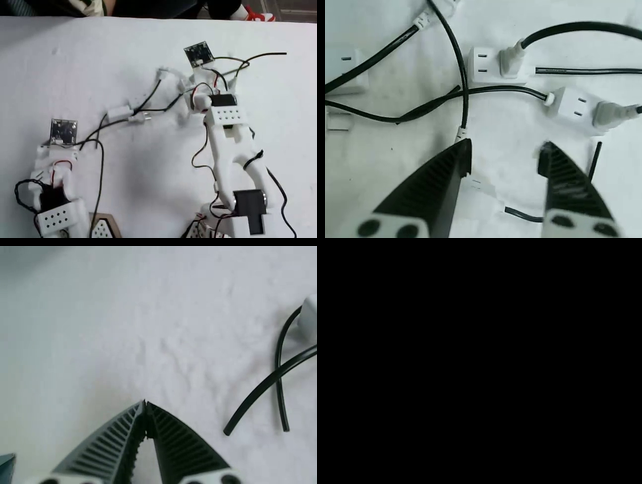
1. What distance is the white plug at [511, 57] from the camera at?
The depth is 0.162 m.
2. Depth estimate for pixel [522, 91], please.
Pixel [522, 91] sits about 0.197 m away.
3. Is the separation between pixel [544, 83] and the camera under 0.1 m? Reply YES or NO.
NO
4. does the camera sit more than 0.48 m from pixel [531, 20]
Reply YES or NO.
NO
5. How much distance separates the camera from pixel [393, 50]?
Approximately 0.192 m.
6. I'm checking: pixel [336, 3] further than 0.08 m from the camera? Reply YES or NO.
YES
